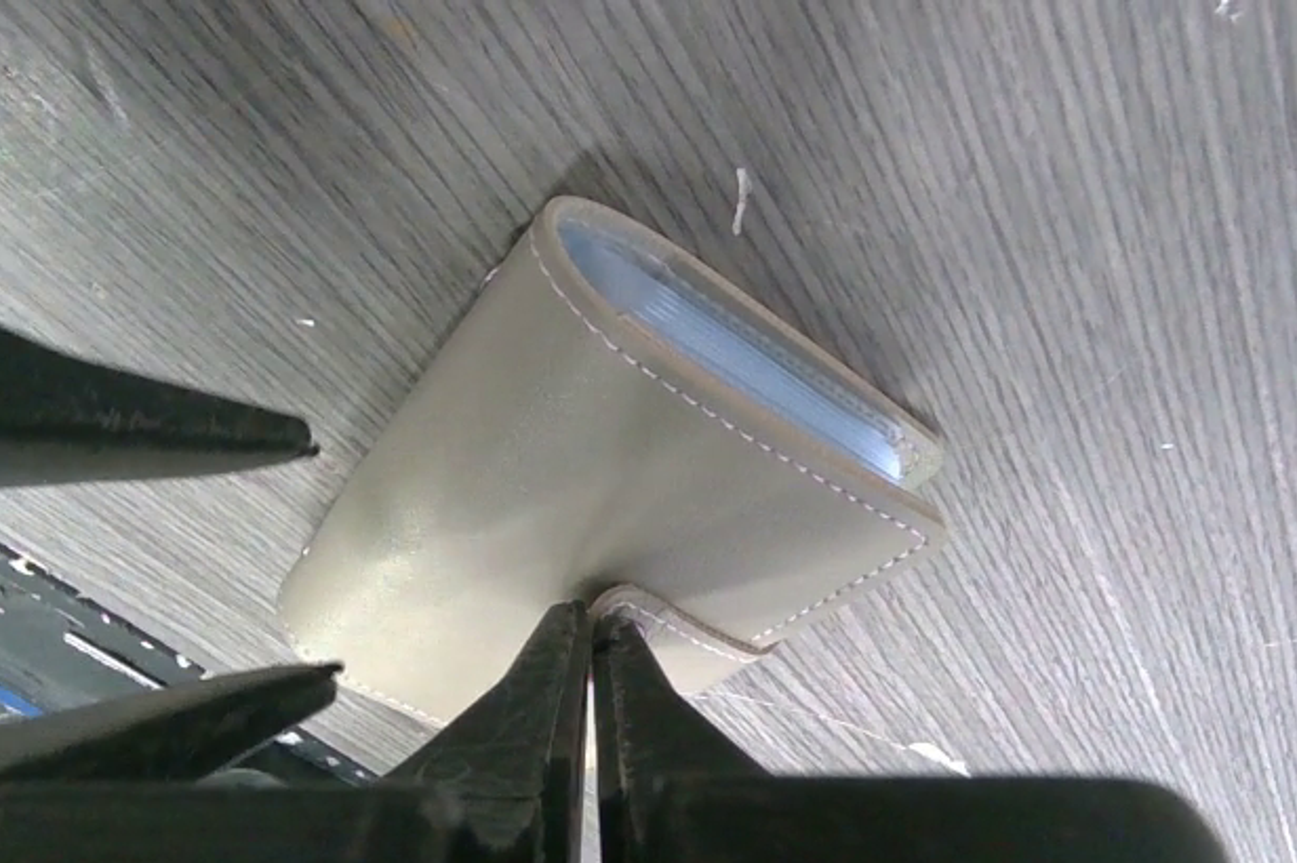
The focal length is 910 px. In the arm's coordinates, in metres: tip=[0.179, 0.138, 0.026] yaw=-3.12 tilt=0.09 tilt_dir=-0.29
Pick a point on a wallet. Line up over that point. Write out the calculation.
Wallet: pixel (641, 462)
Where the gripper would land: (603, 506)
Gap right in the picture ≈ 0.008 m
Gap up in the picture ≈ 0.038 m
Picture right, in the arm's axes = (cos(yaw), sin(yaw)) = (cos(-3.12), sin(-3.12)) = (-1.000, -0.022)
Picture up, in the arm's axes = (-sin(yaw), cos(yaw)) = (0.022, -1.000)
Move = gap right × picture right + gap up × picture up = 0.008 × (-1.000, -0.022) + 0.038 × (0.022, -1.000) = (-0.007, -0.038) m
New position = tip + move = (0.179, 0.138) + (-0.007, -0.038) = (0.172, 0.100) m
Distance to move = √((-0.007)² + (-0.038)²) = 0.039 m
Lined up before the move (within 0.02 m)? 0.039 ≥ 0.02, so no
